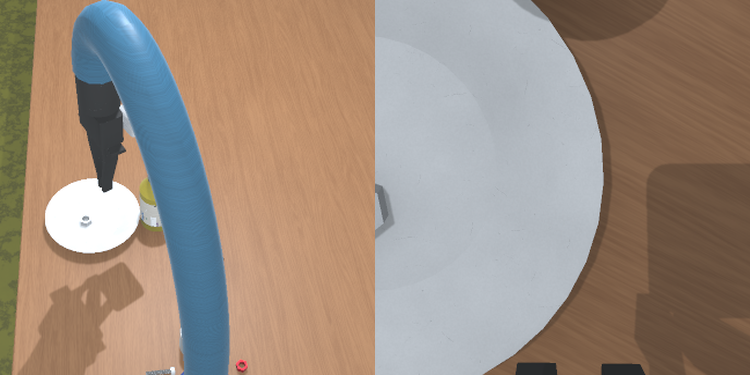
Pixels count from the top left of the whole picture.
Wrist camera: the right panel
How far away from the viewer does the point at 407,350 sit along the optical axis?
25.9 cm

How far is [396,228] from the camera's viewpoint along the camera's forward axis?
0.845ft

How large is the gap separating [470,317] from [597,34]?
0.369 feet

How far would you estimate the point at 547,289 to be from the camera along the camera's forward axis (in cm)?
25.1

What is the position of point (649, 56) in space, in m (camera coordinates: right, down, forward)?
(0.031, -0.047, 0.251)

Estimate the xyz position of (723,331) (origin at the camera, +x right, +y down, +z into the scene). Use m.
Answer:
(0.062, 0.056, 0.281)

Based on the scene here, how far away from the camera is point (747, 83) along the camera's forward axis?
0.256 metres

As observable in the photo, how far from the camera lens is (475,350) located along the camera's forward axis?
0.257 metres

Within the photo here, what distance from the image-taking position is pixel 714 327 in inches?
11.04

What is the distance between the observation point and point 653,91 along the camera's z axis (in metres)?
0.255

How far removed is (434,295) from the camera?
0.861 ft
